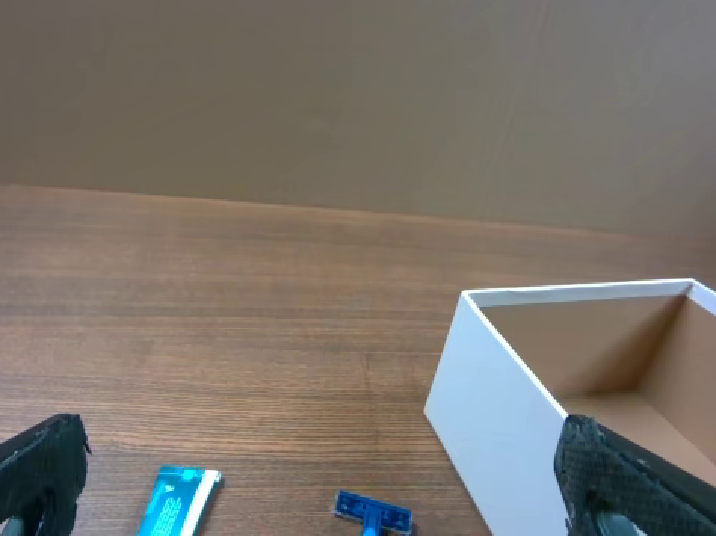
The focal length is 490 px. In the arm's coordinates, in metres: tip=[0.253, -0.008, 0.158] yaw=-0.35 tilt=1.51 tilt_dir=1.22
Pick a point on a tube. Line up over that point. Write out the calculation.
Tube: at (180, 500)
Where the gripper would land: below the image
Gap right in the image ≈ -0.054 m
Gap up in the image ≈ 0.091 m
Image right, in the arm's axes = (cos(yaw), sin(yaw)) = (cos(-0.35), sin(-0.35)) = (0.939, -0.343)
Image up, in the arm's axes = (-sin(yaw), cos(yaw)) = (0.343, 0.939)
Move = gap right * image right + gap up * image up = -0.054 * (0.939, -0.343) + 0.091 * (0.343, 0.939) = (-0.019, 0.104) m
New position = tip + move = (0.253, -0.008) + (-0.019, 0.104) = (0.234, 0.096) m
Distance to move = sqrt((-0.019)^2 + 0.104^2) = 0.106 m
Already lined up (within 0.02 m)? 0.106 >= 0.02, so no
